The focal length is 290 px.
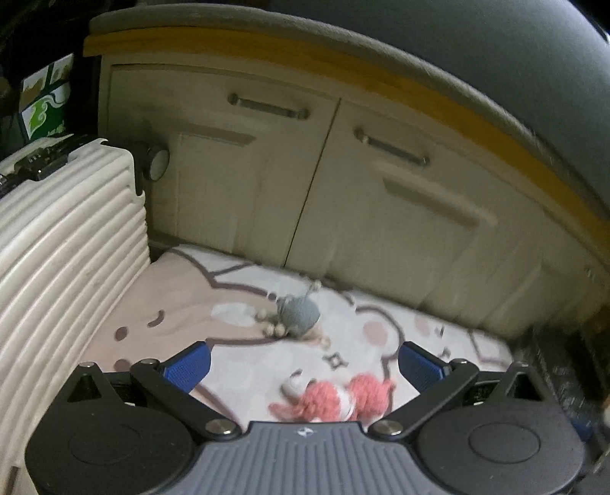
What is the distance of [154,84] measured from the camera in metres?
0.289

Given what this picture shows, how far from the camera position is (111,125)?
1.087 feet

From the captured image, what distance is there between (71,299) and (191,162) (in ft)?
0.838

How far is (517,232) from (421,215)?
17.8cm

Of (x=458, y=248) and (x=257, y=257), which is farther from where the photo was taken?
(x=257, y=257)

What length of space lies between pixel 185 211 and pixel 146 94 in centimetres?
20.8

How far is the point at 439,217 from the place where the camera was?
38.0 cm

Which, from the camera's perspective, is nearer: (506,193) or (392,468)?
(392,468)

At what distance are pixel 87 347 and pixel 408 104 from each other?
49.4cm

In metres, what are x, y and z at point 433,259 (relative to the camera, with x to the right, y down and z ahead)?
(0.212, -0.030, 0.431)

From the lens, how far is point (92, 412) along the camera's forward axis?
0.054 m

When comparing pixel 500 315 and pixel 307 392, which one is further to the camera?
pixel 500 315

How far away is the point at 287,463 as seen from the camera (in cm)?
5.0

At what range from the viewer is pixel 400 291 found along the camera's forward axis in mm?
485

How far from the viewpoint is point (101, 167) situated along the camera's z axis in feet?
0.787

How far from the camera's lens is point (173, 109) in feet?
1.041

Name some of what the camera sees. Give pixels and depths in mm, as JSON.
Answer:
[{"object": "white ribbed suitcase", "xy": [65, 259], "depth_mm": 218}, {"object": "cartoon-print mat", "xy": [214, 316], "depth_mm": 379}, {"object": "grey knitted toy", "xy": [297, 314], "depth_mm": 369}]

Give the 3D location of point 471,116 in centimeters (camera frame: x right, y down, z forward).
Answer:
(19.5, -18.7, 24.8)
